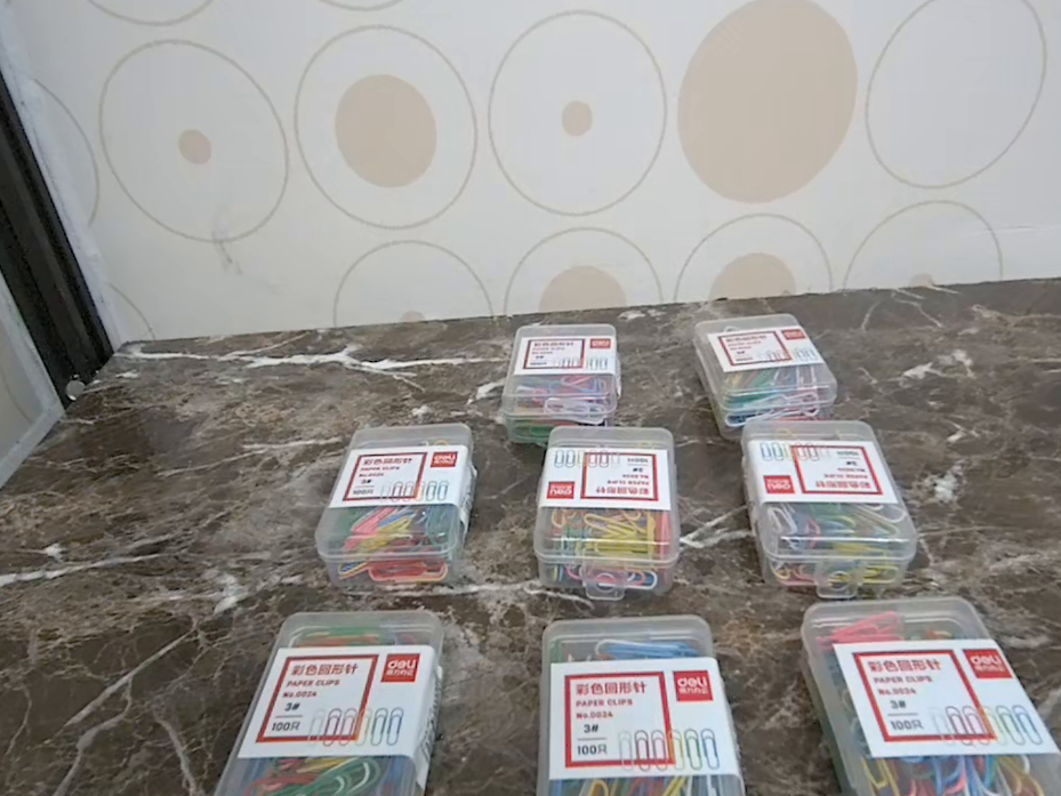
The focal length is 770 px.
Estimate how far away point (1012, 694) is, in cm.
20.5
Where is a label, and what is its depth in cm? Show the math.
Pixel: (641, 713)
Edge pixels: (549, 722), (730, 714)
Apparent size = √((730 - 549)² + (722 - 714)²) = 181 px
Physical size ≈ 4.9 cm
Distance = focal length · physical size / apparent size = 770 · 4.9 / 181 = 20.8 cm
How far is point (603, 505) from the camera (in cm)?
27.8
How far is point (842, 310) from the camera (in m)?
0.443
